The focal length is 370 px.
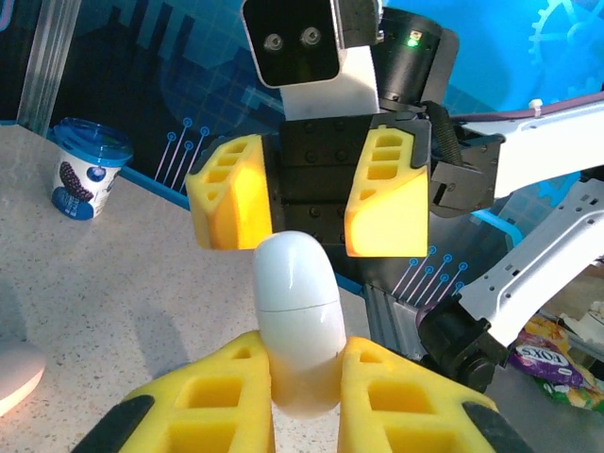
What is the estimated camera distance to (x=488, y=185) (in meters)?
0.287

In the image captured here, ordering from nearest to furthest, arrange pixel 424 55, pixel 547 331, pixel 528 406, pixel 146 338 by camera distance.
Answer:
pixel 424 55
pixel 146 338
pixel 528 406
pixel 547 331

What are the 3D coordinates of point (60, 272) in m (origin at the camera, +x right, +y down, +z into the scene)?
(-0.258, 0.050, 0.389)

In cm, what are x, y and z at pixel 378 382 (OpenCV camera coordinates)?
(1.4, 2.9, 6.8)

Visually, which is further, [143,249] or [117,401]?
[143,249]

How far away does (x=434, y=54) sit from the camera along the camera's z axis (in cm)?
24.1

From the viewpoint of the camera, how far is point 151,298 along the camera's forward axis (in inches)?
16.49

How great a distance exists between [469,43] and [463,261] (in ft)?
1.308

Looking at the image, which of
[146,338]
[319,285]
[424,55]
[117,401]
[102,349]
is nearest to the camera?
[319,285]

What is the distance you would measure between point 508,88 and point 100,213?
0.691m

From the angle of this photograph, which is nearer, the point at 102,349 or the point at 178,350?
the point at 102,349

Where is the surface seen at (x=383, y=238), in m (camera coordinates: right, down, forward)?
(0.027, 0.004, 0.123)

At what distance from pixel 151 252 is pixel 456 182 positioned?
0.400 meters

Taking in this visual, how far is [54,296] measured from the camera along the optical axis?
35.6 cm

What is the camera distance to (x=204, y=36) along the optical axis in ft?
2.114

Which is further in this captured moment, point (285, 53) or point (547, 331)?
point (547, 331)

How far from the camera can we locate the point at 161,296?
43.0 centimetres

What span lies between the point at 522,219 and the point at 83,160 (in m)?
0.735

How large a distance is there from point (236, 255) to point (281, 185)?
422 mm

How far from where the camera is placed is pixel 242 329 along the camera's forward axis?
1.467ft

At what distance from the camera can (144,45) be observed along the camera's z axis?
2.156 feet

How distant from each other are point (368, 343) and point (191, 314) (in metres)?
0.382

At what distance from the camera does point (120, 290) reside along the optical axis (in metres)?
0.407
